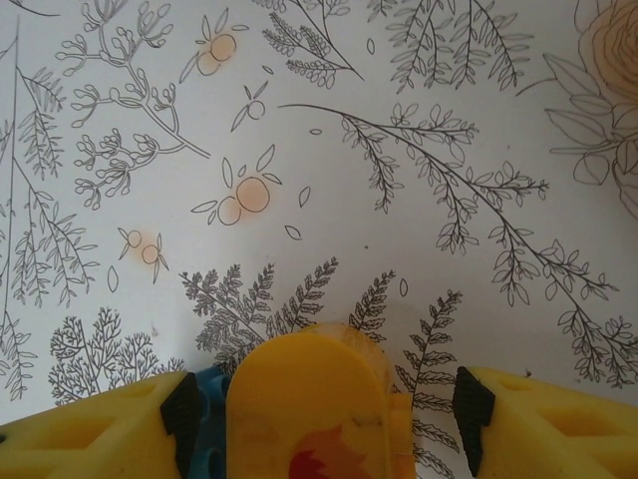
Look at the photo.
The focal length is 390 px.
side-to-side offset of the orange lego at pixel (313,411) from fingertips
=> Left: 3 millimetres.
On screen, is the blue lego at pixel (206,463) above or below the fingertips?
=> Below.
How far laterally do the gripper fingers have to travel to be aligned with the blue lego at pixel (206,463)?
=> Left: 31 millimetres.
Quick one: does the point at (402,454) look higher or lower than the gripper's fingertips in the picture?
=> Lower.
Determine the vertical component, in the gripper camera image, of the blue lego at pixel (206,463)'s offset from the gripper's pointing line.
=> Down: 21 millimetres.
